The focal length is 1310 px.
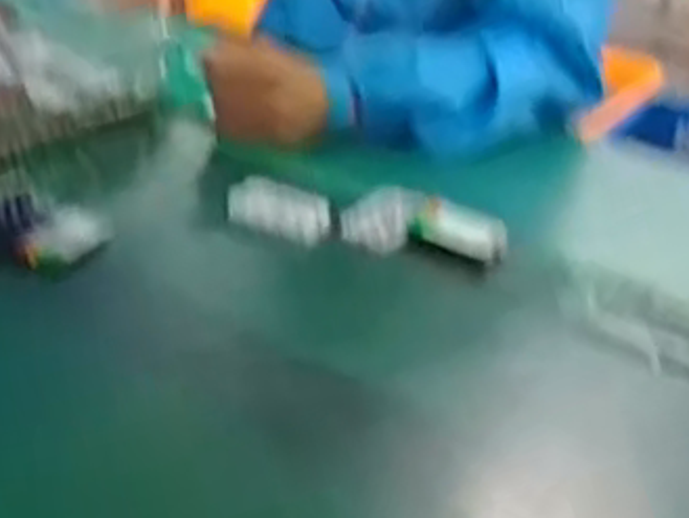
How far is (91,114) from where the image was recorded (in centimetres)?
94.3

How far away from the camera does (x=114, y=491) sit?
88.1cm

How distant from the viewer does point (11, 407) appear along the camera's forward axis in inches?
34.70

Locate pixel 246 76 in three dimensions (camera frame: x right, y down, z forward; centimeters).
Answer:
(-7.5, -13.5, 98.5)

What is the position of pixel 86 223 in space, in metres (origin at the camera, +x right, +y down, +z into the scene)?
(-0.171, -0.024, 0.860)

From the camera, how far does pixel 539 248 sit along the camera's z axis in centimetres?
116.2

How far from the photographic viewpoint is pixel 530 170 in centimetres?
114.3

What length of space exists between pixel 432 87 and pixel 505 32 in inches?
3.41

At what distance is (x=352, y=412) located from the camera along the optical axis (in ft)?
2.706

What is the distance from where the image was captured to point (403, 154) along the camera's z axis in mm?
1068

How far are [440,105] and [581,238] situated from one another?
0.256 meters

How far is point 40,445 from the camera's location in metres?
0.885

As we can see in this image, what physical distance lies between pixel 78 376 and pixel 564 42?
0.491m

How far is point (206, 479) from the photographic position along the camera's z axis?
0.866m

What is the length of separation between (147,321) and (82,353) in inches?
1.98

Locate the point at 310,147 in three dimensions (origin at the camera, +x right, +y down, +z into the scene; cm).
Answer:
(-2.8, -8.7, 104.6)
